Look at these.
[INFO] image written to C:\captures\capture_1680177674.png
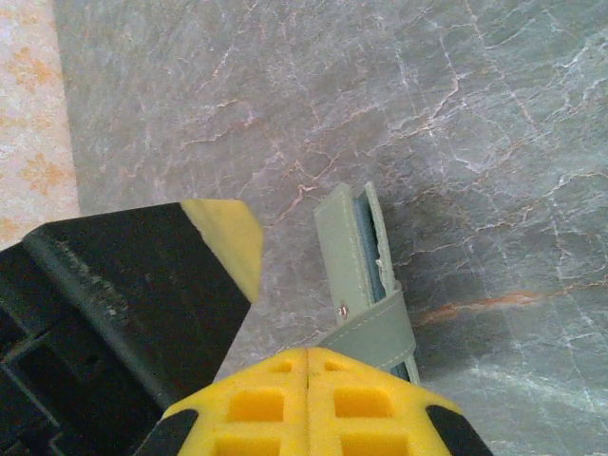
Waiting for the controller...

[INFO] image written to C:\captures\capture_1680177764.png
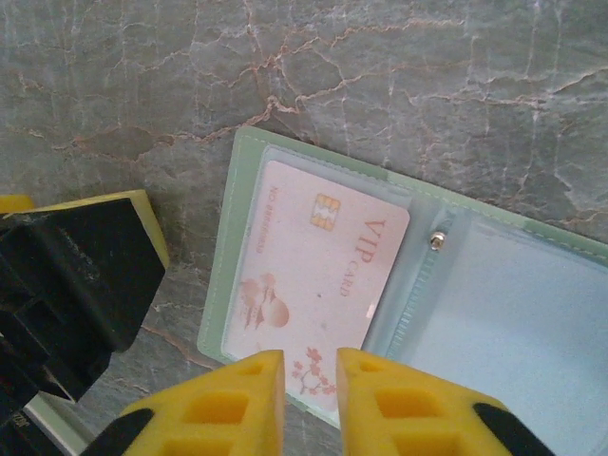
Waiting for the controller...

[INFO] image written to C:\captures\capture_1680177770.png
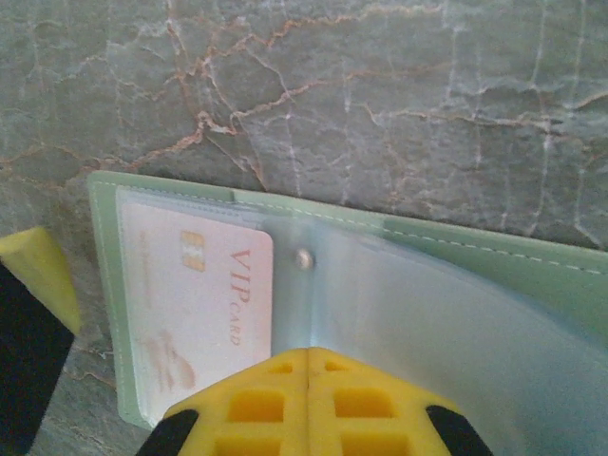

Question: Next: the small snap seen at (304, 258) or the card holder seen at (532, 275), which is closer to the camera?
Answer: the card holder

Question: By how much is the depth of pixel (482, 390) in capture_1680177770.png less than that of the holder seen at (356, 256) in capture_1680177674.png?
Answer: 5.9 cm

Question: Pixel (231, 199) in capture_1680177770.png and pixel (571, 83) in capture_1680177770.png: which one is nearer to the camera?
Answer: pixel (571, 83) in capture_1680177770.png

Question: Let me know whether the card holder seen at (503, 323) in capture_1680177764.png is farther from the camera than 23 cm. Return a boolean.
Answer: false

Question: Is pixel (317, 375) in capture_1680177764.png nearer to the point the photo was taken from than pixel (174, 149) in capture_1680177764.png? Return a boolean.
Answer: true

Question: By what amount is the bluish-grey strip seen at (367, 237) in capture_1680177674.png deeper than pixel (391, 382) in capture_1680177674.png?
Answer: 7.2 cm

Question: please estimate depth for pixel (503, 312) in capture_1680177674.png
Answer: 15.9 cm

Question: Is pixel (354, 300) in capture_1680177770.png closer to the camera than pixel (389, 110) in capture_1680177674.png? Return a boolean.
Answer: true

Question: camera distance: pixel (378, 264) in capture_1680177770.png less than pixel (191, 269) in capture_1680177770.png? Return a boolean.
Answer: true

